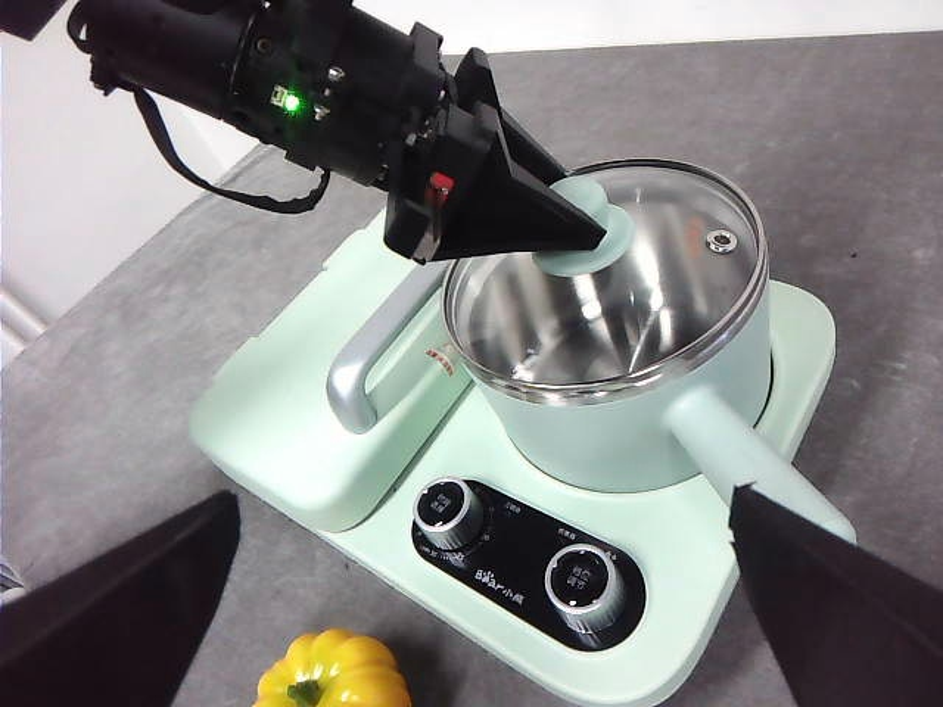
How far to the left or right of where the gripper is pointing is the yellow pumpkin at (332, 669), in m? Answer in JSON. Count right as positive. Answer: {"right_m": -0.077}
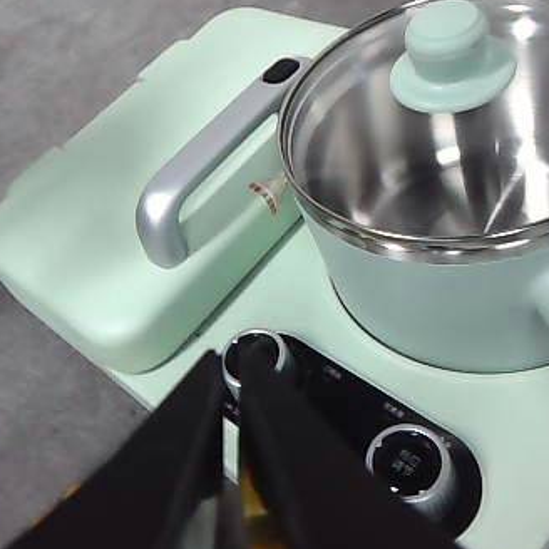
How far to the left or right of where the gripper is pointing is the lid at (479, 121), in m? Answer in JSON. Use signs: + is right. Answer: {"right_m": 0.097}
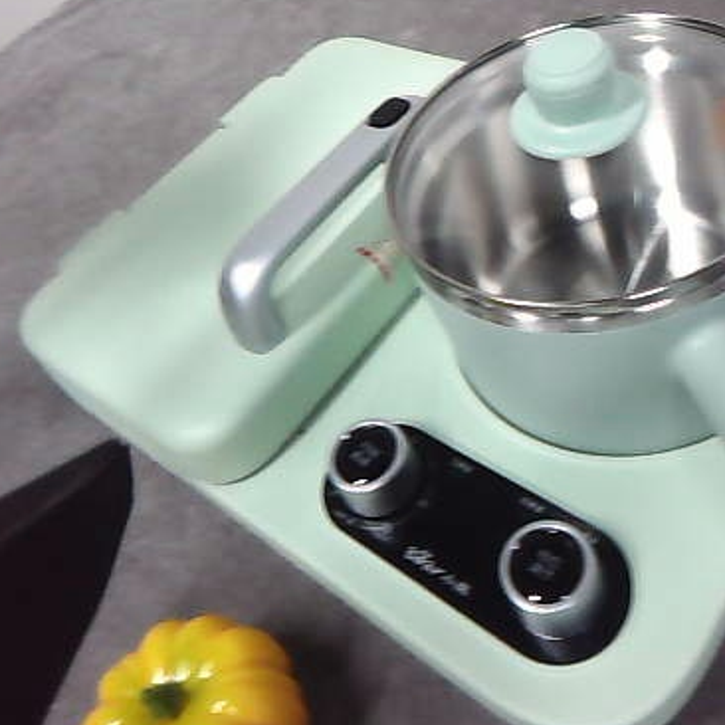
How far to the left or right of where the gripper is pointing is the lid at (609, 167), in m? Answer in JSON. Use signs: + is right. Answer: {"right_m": 0.050}
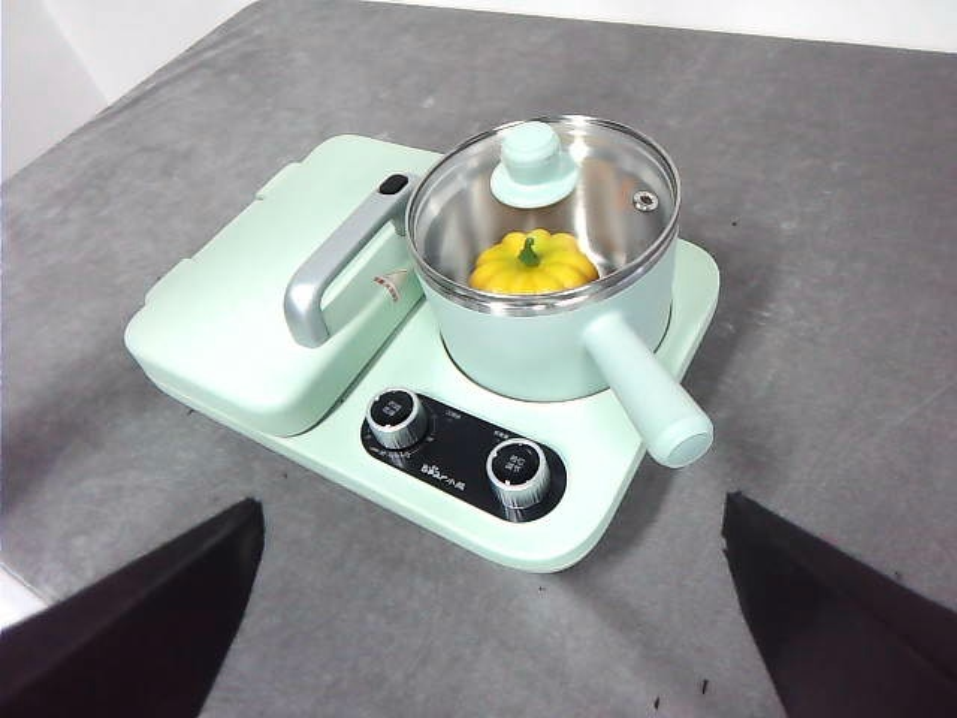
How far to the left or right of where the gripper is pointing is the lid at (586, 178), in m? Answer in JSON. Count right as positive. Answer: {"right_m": 0.054}
